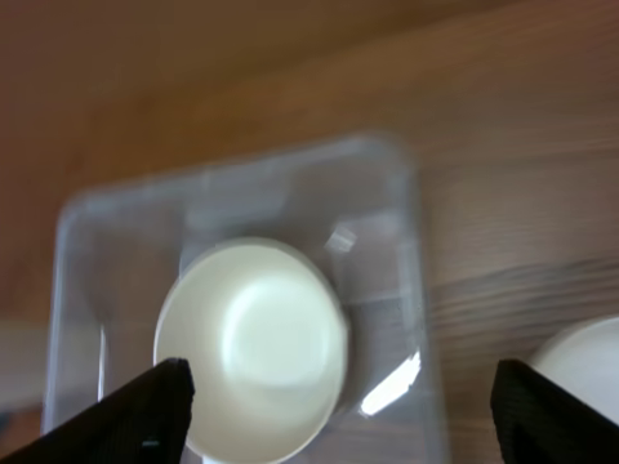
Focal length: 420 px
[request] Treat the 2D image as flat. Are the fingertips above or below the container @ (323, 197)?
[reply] Below
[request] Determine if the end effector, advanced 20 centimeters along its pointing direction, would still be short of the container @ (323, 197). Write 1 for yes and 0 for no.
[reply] 1
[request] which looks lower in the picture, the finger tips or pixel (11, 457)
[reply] Pixel (11, 457)
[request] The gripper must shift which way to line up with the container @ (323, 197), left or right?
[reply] Left
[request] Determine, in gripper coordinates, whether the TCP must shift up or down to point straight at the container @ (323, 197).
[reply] Down
